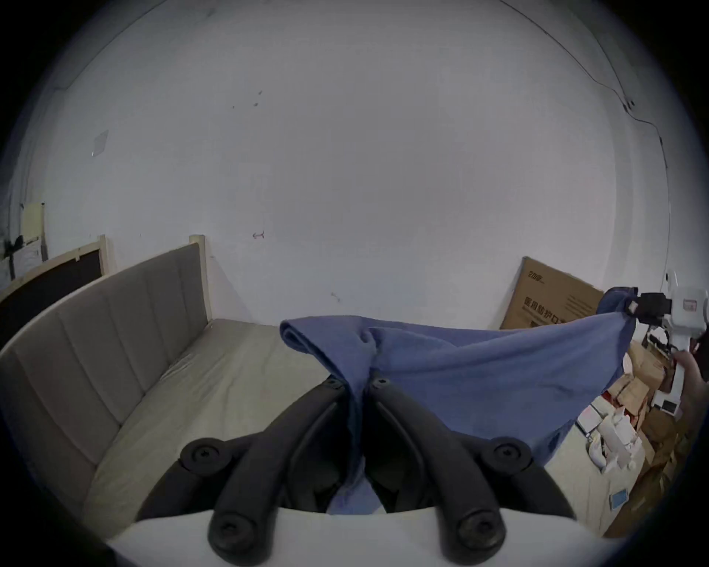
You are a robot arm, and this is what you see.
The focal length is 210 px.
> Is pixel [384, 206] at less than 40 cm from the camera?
no
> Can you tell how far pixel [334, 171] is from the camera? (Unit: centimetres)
69.0 cm
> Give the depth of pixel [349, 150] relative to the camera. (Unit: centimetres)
66.6 cm
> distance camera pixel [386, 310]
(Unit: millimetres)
899 mm
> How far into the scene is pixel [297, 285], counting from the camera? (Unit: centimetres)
83.0 cm
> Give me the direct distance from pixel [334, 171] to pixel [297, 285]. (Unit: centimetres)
46.5 cm
